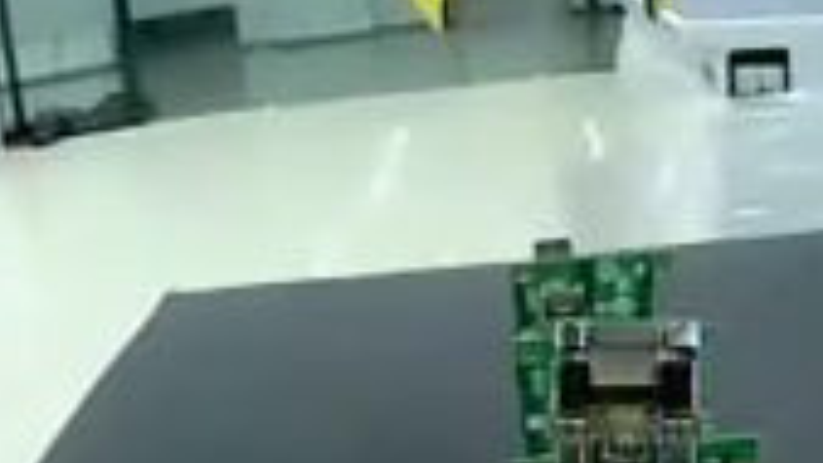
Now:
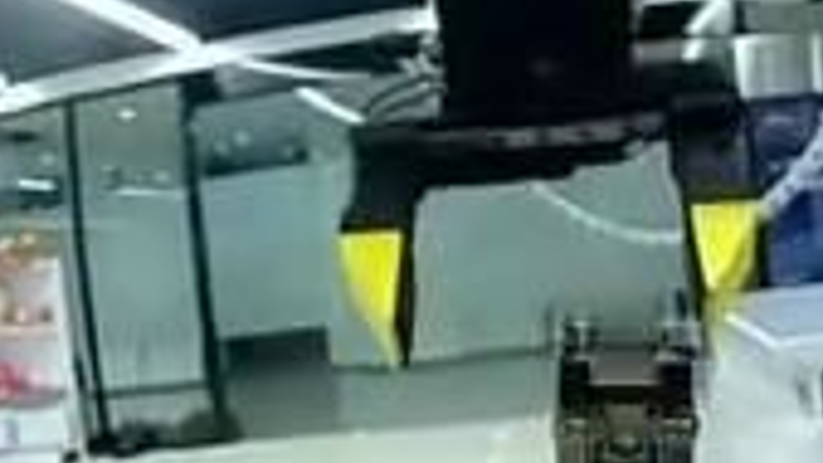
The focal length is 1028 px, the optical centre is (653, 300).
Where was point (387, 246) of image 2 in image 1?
out of view
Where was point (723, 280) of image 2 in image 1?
out of view
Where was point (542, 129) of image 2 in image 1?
out of view
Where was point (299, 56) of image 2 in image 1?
out of view
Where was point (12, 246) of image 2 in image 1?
out of view
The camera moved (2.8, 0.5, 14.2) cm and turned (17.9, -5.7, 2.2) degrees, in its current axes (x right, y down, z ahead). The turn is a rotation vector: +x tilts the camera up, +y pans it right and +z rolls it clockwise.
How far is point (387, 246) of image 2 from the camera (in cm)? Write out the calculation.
Same point in image 1: out of view, so can't triangulate
Depth ≈ 31.9 cm
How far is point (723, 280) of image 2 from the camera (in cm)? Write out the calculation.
Same point in image 1: out of view, so can't triangulate
Depth ≈ 30.9 cm
